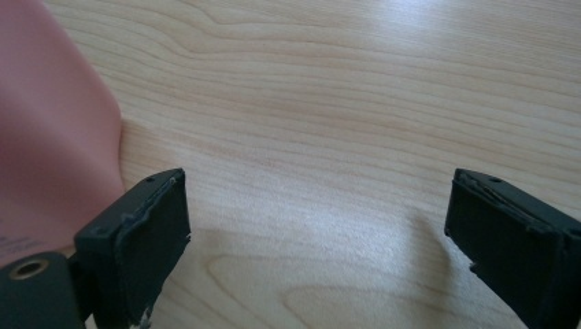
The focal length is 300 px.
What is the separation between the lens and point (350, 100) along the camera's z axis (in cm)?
13.5

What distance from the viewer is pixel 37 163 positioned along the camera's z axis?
75mm

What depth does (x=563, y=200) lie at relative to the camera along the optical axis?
110mm

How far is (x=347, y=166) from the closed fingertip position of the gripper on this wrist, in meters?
0.017

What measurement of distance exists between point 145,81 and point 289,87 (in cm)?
7.1

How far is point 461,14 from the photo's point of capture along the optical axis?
0.524 ft

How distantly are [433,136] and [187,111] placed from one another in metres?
0.108

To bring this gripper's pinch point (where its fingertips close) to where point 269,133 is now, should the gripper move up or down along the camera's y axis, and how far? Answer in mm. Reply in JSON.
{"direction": "up", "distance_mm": 20}

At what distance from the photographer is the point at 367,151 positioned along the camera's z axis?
12.2 cm

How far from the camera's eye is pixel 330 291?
0.321 feet

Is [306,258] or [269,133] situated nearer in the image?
[306,258]

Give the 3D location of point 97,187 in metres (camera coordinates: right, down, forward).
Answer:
(-0.061, 0.007, 0.094)

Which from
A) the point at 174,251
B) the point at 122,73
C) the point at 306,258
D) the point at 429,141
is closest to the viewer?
the point at 174,251

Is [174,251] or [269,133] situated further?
[269,133]

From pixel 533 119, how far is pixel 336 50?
0.305 feet

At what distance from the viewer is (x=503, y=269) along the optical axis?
70mm

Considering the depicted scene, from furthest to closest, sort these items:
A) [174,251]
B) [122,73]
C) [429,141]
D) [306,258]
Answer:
1. [122,73]
2. [429,141]
3. [306,258]
4. [174,251]

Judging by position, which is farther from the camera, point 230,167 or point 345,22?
point 345,22

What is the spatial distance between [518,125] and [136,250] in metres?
0.148

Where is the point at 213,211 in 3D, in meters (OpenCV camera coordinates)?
(-0.029, 0.018, 0.113)

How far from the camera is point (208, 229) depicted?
0.109 metres

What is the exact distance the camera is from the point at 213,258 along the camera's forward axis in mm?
104

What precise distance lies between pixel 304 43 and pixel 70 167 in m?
0.118

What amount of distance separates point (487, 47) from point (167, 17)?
171 mm

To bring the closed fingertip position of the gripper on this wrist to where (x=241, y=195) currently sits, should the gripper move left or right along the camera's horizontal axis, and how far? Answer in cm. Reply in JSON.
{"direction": "left", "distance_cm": 2.7}

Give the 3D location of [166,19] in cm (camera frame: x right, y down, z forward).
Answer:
(-7.0, -8.2, 16.8)

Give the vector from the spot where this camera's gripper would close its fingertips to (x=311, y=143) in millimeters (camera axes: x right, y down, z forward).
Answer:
(0, -15, 13)
